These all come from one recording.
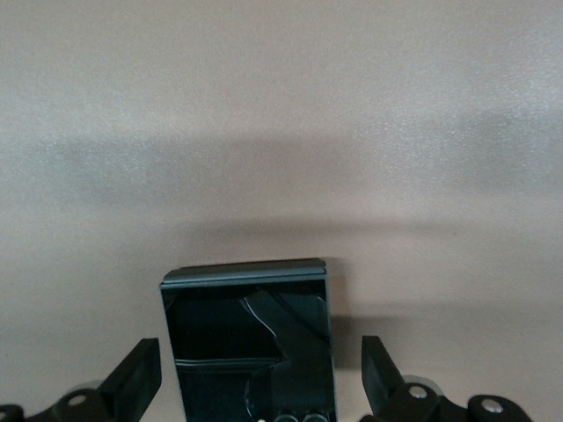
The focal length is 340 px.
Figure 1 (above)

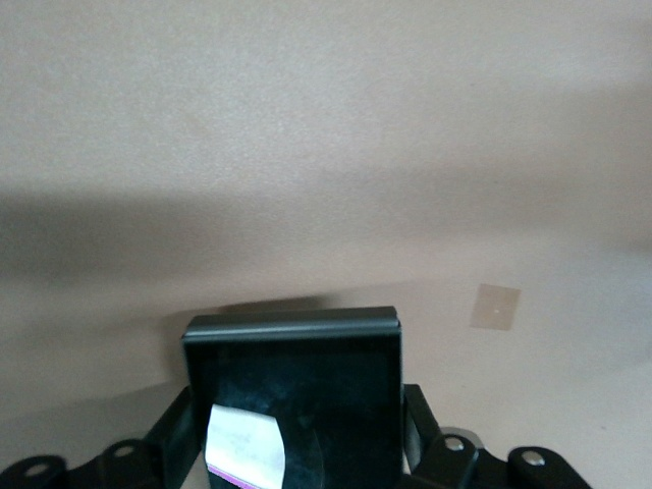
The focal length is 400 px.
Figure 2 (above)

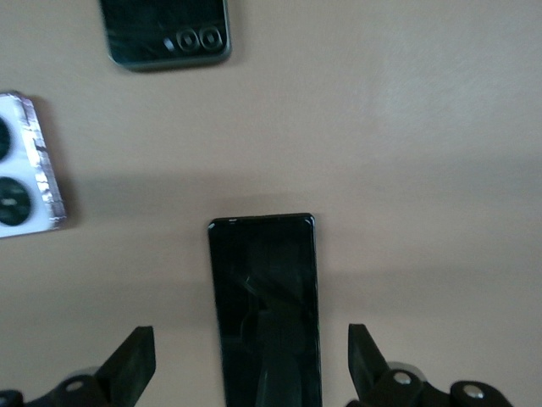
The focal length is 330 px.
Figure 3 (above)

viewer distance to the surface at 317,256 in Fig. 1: 15.1 centimetres
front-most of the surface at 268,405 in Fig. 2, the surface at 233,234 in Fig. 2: the surface at 268,405 in Fig. 2
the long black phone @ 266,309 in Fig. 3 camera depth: 22.9 centimetres
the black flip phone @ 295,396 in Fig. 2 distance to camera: 13.0 centimetres
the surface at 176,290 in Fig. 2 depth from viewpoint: 15.0 centimetres
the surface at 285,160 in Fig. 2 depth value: 15.6 centimetres
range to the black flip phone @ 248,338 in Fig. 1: 14.2 centimetres
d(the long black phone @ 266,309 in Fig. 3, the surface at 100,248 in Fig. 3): 12.2 centimetres
